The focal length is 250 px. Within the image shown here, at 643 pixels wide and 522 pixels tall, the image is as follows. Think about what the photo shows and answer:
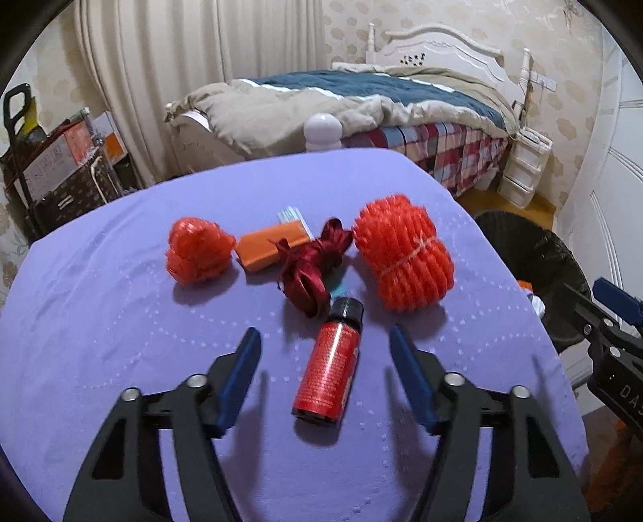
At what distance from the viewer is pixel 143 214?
24.6 cm

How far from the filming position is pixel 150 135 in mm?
1243

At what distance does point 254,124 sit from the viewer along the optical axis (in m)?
0.414

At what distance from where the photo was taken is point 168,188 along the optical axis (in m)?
0.285

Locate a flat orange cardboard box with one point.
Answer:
(269,245)

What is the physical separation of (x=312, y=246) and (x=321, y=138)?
0.251 m

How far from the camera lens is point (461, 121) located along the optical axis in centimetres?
64.9

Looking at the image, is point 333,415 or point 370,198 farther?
point 370,198

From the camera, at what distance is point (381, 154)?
0.315 meters

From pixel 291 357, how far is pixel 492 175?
183.4 centimetres

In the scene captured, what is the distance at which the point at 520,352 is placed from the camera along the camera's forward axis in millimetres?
120

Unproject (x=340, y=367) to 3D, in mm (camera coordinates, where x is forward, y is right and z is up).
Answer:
(110, 8, -46)

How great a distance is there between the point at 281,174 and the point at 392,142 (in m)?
0.339

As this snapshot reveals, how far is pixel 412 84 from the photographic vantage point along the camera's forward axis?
1.001 meters

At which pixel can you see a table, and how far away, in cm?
(121, 321), 14.6 cm

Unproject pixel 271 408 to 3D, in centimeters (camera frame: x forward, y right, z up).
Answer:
(11.4, -2.8, -7.4)

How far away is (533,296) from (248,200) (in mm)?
487

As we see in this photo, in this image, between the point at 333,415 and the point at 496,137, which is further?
the point at 496,137

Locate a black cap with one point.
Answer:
[347, 309]

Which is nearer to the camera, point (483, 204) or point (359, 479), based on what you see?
point (359, 479)
